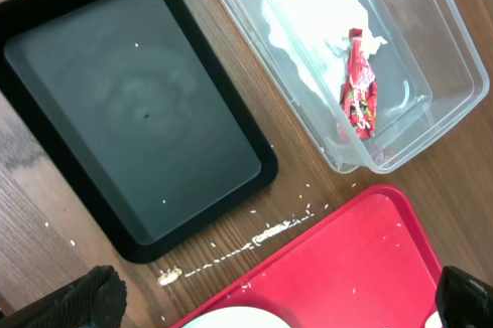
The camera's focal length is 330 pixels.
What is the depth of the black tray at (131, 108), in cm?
34.4
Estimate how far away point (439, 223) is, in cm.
47.8
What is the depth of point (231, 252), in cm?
38.8
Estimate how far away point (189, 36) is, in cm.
36.9
